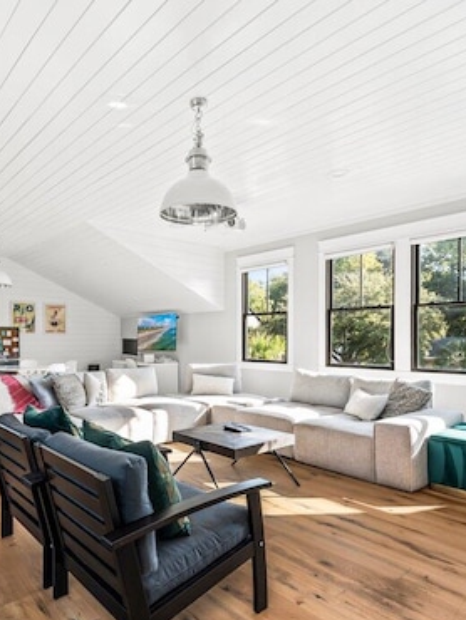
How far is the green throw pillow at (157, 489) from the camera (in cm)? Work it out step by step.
Edge pixels: (138, 441), (178, 537)
True size ≈ 39.8 cm
Apparent size = sqrt((178 - 138)^2 + (537 - 441)^2) = 104 px
Focal length ≈ 460 px
Distance = focal length * true size / apparent size = 460 * 39.8 / 104 = 176.0 cm
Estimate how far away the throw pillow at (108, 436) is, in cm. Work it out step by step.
Edge pixels: (82, 422), (130, 443)
True size ≈ 23.2 cm
Apparent size = sqrt((130 - 82)^2 + (443 - 422)^2) = 52 px
Distance = focal length * true size / apparent size = 460 * 23.2 / 52 = 205.2 cm
